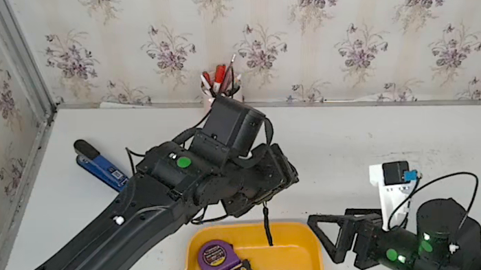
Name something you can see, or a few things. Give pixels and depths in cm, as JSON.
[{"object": "purple tape measure", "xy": [214, 256], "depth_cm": 93.4}]
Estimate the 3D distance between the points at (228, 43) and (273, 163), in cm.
53.1
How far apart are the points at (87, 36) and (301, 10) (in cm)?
48.0
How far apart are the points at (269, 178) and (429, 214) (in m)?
0.216
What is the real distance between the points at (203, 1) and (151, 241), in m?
0.687
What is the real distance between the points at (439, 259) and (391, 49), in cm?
68.9
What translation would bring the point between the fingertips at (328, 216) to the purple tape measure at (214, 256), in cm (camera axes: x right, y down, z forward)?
-19.0, 9.9, 18.4
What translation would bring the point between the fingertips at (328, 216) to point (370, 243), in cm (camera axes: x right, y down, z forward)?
4.4, 2.4, -9.6
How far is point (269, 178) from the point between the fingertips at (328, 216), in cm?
12.1
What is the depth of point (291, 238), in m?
1.000
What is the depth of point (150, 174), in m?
0.534
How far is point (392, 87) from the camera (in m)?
1.247
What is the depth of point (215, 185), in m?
0.559
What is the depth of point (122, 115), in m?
1.237
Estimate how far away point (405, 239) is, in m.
0.653
